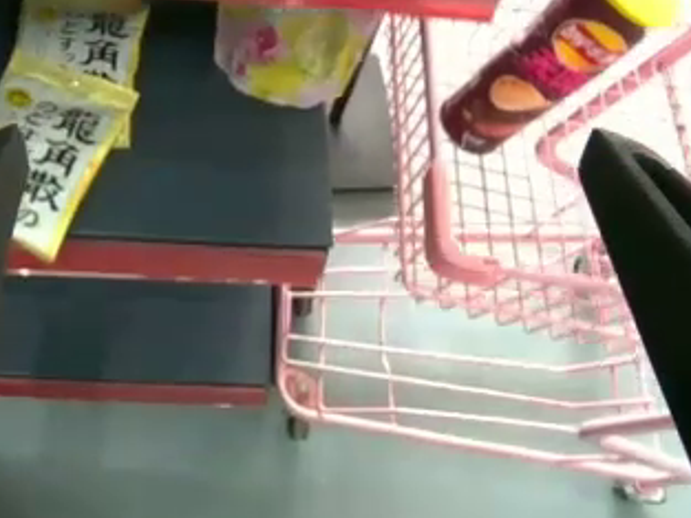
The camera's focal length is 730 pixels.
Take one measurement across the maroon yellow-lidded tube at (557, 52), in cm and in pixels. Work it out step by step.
True span ≈ 6.0 cm
Opposite edges: (535, 22), (580, 84)
Span in pixels = sqrt((580 - 535)^2 + (84 - 22)^2) = 77 px
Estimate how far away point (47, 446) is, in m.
1.065
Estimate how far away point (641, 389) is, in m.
1.235
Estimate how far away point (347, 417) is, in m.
1.022
